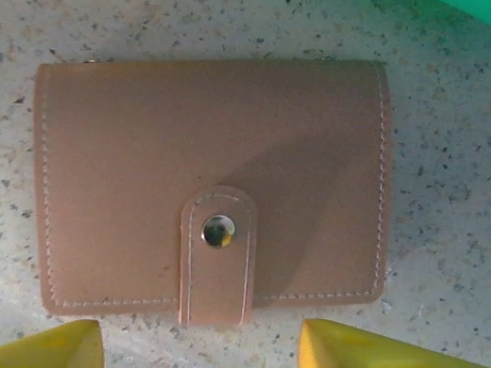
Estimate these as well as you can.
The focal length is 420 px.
### Of the card holder seen at <171, 160> and the shiny metal snap, which is smaller once you account for perspective?
shiny metal snap

### Along the camera's axes, how far is it from the shiny metal snap seen at <219, 232> to the card holder seen at <171, 160> in each of left/right, up/down and forward/back? Answer in cm. Use signs: + is right and down and forward.
(-1.4, -2.1, +0.0)

